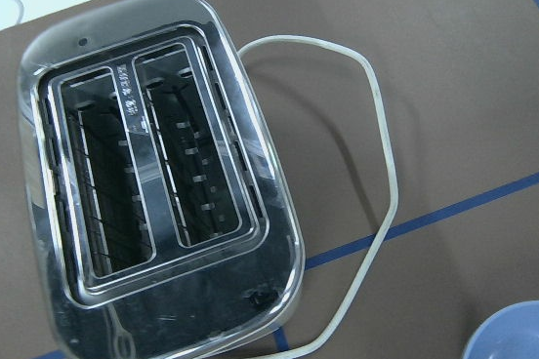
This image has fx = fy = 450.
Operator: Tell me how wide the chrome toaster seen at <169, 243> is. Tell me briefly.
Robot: Close to 158mm.
